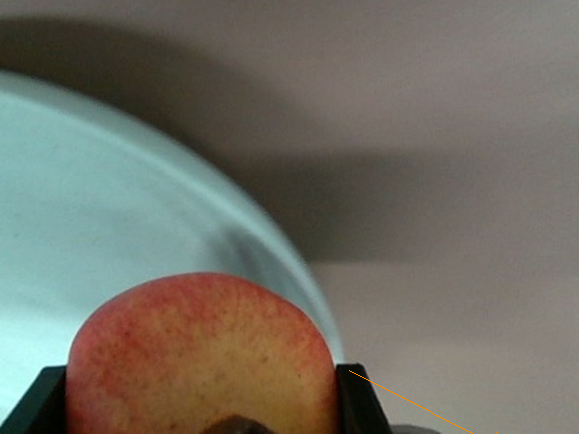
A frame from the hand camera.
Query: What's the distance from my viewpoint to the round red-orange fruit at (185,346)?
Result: Around 127 mm.
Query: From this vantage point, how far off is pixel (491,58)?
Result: Around 139 mm.
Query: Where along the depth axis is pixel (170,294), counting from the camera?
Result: Around 140 mm.
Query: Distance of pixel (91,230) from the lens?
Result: Estimated at 185 mm.
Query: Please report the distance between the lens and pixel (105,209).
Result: Roughly 177 mm from the viewpoint.
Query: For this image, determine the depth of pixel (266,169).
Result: I'd say 169 mm.
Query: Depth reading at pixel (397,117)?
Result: Around 152 mm.
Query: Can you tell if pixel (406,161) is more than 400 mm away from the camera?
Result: no
